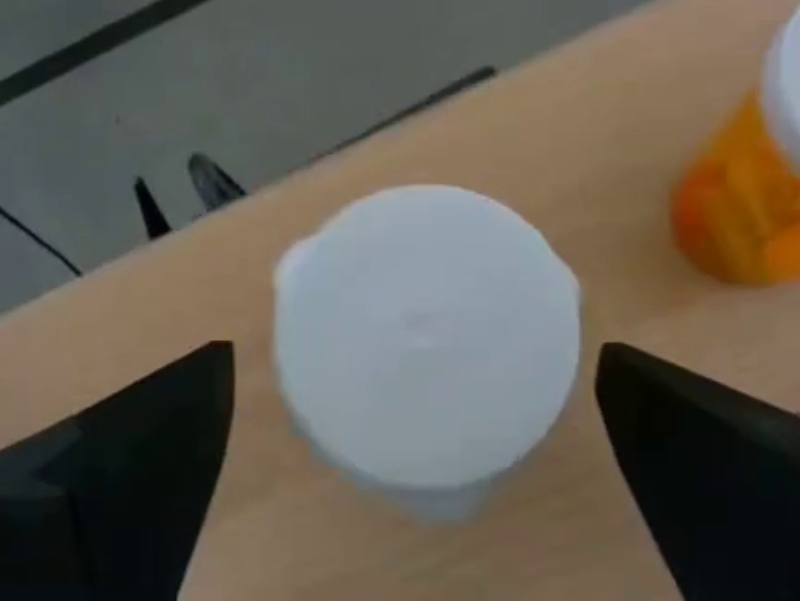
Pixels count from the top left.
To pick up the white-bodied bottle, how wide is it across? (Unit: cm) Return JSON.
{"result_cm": 3.9}
